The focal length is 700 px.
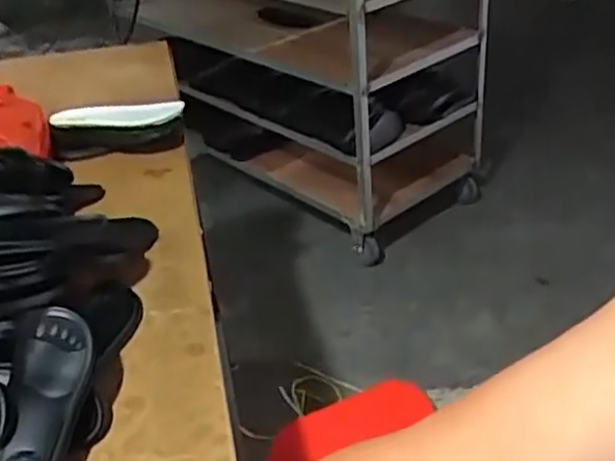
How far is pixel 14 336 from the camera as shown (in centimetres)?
91.1

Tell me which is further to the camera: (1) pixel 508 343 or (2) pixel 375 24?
(1) pixel 508 343

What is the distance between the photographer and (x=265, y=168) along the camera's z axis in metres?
2.412

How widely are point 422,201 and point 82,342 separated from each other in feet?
4.999

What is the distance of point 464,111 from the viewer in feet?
7.129

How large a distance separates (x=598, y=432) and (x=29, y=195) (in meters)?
1.005

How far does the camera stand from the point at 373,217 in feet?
6.972

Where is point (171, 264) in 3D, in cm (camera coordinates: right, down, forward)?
(-21.4, 5.3, 111.3)

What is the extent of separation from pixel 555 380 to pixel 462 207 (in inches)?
84.84

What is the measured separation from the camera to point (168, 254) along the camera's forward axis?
1130 millimetres

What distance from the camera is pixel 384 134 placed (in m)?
2.003

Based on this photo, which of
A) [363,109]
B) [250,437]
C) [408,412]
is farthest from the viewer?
[363,109]

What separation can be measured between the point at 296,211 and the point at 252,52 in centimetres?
53.5

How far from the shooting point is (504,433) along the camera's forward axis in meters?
0.290

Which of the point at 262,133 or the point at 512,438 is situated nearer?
the point at 512,438

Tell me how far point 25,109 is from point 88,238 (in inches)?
19.97

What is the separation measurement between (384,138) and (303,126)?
26.1 cm

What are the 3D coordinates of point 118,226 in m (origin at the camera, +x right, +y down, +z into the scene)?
(-0.301, -0.006, 1.128)

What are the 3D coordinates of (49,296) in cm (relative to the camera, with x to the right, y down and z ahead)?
(-36.6, 9.4, 100.6)

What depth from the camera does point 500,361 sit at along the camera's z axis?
6.757 ft

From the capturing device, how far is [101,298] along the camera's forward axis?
1056 mm

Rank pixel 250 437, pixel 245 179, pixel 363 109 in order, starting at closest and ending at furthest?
1. pixel 250 437
2. pixel 363 109
3. pixel 245 179
